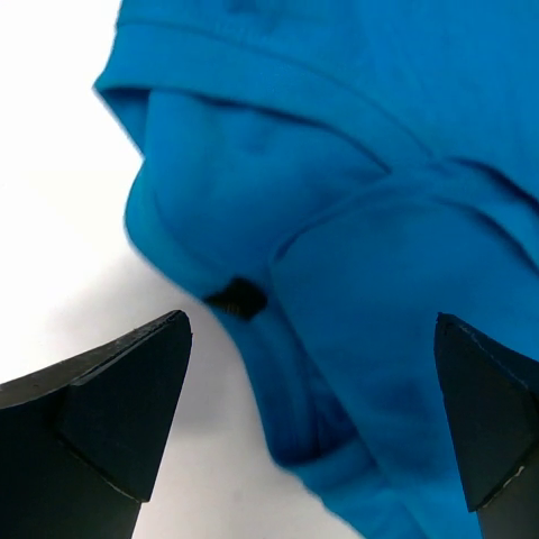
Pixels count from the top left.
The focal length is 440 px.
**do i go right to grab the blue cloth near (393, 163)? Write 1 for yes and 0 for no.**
1

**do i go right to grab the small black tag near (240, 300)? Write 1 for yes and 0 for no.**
0

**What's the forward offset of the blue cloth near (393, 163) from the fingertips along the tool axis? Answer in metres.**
0.048

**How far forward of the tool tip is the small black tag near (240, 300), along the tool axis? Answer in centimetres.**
1.4

